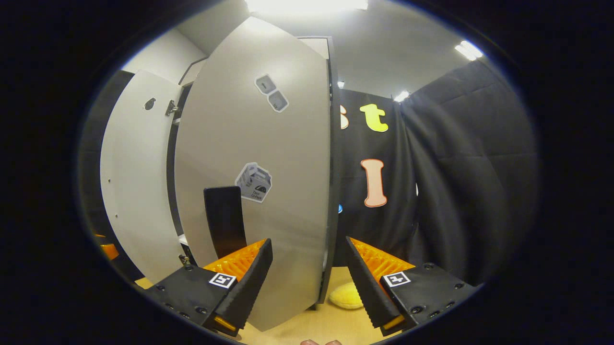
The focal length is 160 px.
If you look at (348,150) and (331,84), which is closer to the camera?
(331,84)

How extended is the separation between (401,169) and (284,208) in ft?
3.02

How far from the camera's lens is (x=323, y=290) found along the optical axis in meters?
0.32

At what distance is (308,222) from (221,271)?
0.716ft

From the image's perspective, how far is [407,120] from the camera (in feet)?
2.97

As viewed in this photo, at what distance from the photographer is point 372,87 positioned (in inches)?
41.83

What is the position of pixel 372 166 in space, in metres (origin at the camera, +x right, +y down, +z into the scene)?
(0.393, -0.064, 0.864)

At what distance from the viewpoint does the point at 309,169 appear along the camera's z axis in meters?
0.27

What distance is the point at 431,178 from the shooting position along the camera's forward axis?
69.2 cm

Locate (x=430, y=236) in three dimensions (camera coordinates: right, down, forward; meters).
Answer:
(0.742, 0.414, 0.633)

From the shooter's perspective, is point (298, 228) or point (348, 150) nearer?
point (298, 228)

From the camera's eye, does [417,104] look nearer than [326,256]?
No

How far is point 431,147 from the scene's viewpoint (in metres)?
0.69

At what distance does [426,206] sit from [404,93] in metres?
1.03

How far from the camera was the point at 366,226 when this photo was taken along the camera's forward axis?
830mm

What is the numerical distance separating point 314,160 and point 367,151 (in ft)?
2.36

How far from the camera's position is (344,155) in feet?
2.79

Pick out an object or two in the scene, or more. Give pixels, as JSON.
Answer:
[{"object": "black handle", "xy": [224, 220]}]
